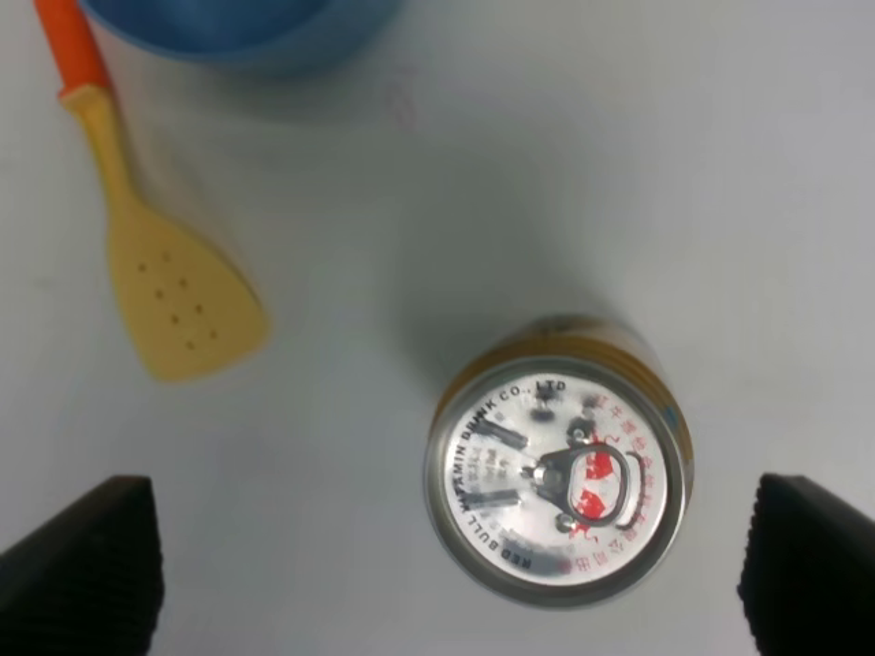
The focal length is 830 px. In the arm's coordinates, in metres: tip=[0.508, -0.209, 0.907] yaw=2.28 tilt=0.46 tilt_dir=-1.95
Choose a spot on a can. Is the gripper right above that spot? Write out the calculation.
Can: pixel (559, 458)
Going straight down, the gripper lands at: (512, 463)
Gap right in the picture ≈ 0.011 m
Gap up in the picture ≈ 0.001 m
Picture right, in the arm's axes = (cos(yaw), sin(yaw)) = (cos(2.28), sin(2.28)) = (-0.651, 0.759)
Picture up, in the arm's axes = (-sin(yaw), cos(yaw)) = (-0.759, -0.651)
Move = gap right · picture right + gap up · picture up = 0.011 · (-0.651, 0.759) + 0.001 · (-0.759, -0.651) = (-0.008, 0.008) m
New position = tip + move = (0.508, -0.209) + (-0.008, 0.008) = (0.500, -0.201) m
Length of the move = √((-0.008)² + 0.008²) = 0.011 m
Lined up (within 0.02 m)? 0.011 < 0.02, so yes
